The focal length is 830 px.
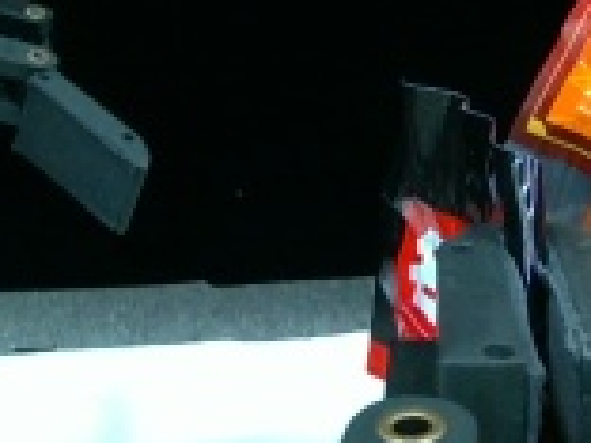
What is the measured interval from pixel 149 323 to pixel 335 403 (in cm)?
103.9

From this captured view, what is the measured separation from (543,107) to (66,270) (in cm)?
116.6

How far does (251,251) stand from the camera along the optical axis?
1260 mm

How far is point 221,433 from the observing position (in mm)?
344

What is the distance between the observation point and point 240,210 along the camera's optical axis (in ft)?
3.98

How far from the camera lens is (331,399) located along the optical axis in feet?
1.17

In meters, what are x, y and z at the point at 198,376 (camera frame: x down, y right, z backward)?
(0.068, -0.040, -0.372)

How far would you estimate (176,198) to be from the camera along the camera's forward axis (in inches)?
46.88

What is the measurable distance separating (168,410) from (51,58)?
0.17 metres

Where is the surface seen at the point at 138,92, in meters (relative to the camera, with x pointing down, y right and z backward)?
(-0.163, -0.192, -1.104)

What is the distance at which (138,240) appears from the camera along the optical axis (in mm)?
1229

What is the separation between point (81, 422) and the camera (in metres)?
0.35

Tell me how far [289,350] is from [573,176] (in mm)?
229

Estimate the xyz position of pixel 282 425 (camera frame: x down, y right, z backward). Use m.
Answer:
(0.085, -0.004, -0.346)

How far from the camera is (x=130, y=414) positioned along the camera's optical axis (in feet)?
1.17

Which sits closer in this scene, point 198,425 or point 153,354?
point 198,425

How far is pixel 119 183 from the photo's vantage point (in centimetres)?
22.3
